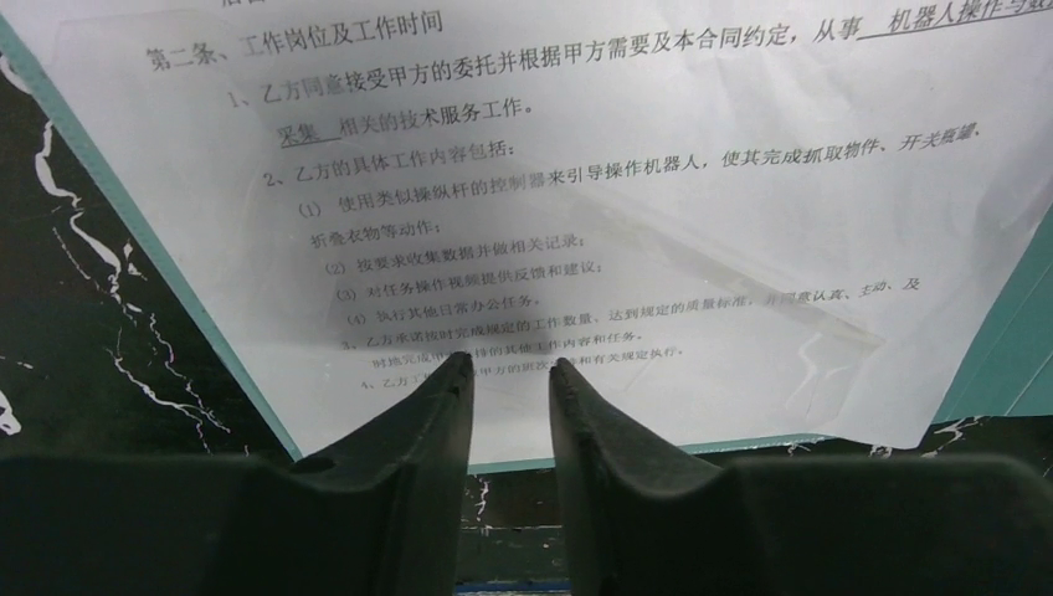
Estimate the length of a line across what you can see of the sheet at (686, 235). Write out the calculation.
Physical size ≈ 22.3 cm
Opposite edges: (137, 235), (1033, 235)
Size in the image = 1033 - 137 = 896 px
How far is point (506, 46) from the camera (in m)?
0.101
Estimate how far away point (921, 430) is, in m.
0.195
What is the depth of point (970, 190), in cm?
12.6
